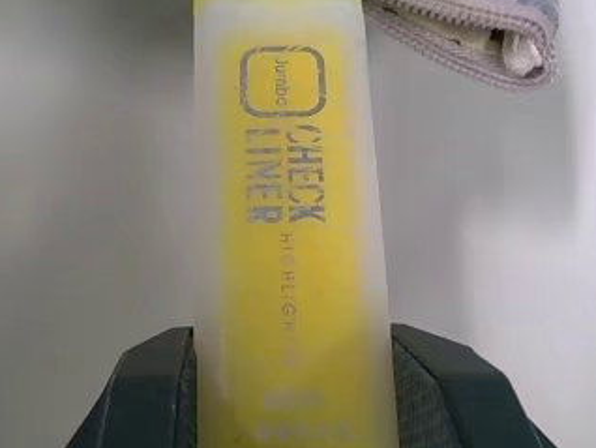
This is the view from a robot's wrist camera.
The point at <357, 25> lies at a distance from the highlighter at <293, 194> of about 2.9 centimeters.
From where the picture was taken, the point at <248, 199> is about 9.5 centimeters away.
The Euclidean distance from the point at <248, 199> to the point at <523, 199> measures 12.7 centimeters.
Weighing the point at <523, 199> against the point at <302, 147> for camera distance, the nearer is the point at <302, 147>.
